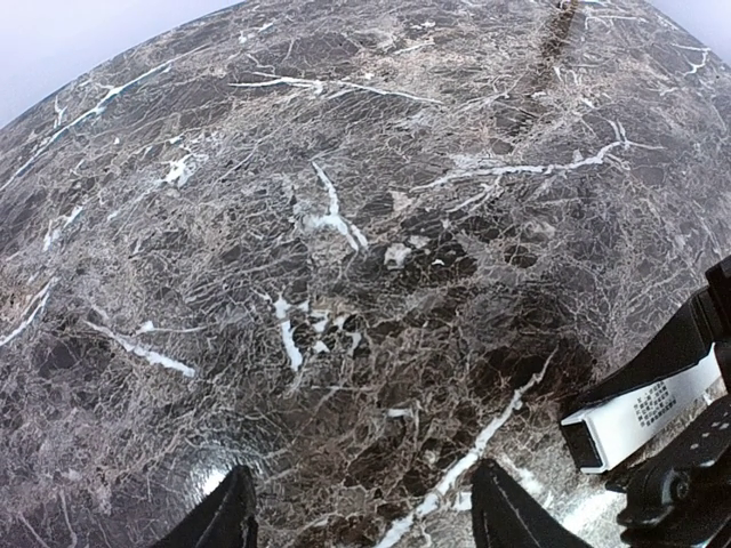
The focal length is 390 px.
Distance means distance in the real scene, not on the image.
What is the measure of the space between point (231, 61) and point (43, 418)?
1.032 feet

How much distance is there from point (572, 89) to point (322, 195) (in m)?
0.237

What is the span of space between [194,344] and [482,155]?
20.7cm

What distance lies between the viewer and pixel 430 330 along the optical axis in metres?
0.190

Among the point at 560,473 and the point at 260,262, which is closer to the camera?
the point at 560,473

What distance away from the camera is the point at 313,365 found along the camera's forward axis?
0.606 feet

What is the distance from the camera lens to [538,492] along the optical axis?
151 millimetres

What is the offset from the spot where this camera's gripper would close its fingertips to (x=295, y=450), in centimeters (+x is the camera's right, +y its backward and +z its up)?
(-3.0, -7.5, -2.6)

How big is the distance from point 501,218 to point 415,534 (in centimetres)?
17.4

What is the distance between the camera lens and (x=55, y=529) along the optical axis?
0.143 metres

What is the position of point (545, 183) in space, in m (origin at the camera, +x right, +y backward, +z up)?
(0.122, -0.228, 0.059)

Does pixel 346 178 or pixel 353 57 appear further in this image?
pixel 353 57

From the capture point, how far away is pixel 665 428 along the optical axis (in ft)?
0.513

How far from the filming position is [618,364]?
0.175 m

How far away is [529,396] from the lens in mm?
172

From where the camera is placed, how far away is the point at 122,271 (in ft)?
0.698

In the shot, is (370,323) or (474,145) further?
(474,145)

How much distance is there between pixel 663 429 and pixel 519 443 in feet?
0.297

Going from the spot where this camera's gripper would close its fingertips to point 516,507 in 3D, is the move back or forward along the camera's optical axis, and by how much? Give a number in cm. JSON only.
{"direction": "back", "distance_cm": 2.7}

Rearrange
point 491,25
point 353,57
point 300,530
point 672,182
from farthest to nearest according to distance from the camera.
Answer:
point 491,25
point 353,57
point 672,182
point 300,530

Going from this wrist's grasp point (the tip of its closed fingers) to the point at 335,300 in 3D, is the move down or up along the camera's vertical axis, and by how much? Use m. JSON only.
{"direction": "up", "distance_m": 0.041}

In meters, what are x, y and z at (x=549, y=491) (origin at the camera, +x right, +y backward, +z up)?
(0.092, -0.151, -0.102)

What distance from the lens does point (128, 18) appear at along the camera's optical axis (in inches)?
12.89

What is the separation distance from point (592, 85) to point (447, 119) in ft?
0.525

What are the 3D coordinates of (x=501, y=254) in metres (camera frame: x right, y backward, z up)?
(0.081, -0.207, 0.012)

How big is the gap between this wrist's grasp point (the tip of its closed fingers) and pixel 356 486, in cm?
7.8

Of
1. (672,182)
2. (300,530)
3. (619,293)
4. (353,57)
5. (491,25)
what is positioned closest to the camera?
(300,530)
